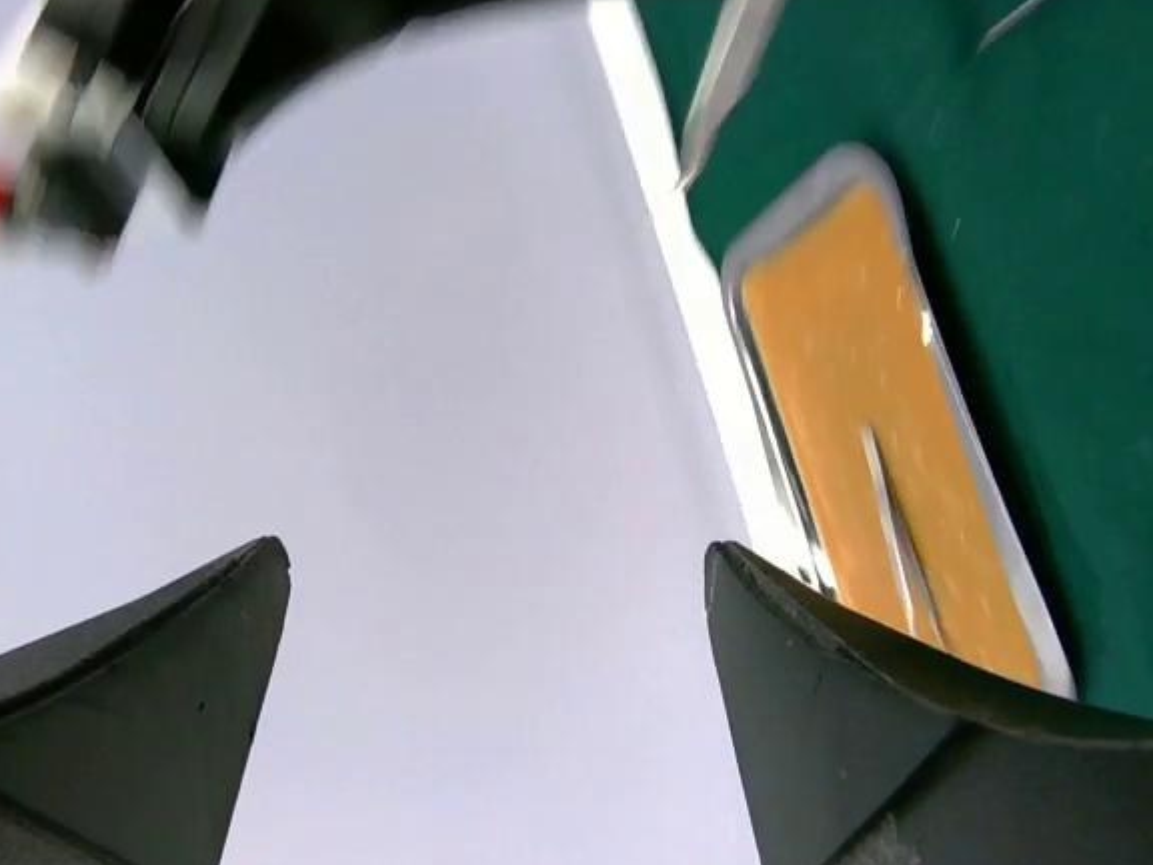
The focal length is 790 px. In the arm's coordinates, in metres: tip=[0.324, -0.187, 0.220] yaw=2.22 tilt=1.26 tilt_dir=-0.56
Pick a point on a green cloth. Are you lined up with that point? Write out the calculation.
Green cloth: at (1023, 147)
Where the gripper would land, going straight down: right of the picture
Offset right in the picture ≈ -0.084 m
Offset up in the picture ≈ -0.052 m
Picture right, in the arm's axes = (cos(yaw), sin(yaw)) = (cos(2.22), sin(2.22)) = (-0.605, 0.797)
Picture up, in the arm's axes = (-sin(yaw), cos(yaw)) = (-0.797, -0.605)
Move = offset right · picture right + offset up · picture up = -0.084 · (-0.605, 0.797) + (-0.052) · (-0.797, -0.605) = (0.092, -0.035) m
Target = tip + move = (0.324, -0.187) + (0.092, -0.035) = (0.416, -0.222) m
Length of the move = √(0.092² + (-0.035)²) = 0.098 m
Lined up (within 0.02 m)? 0.098 ≥ 0.02, so no
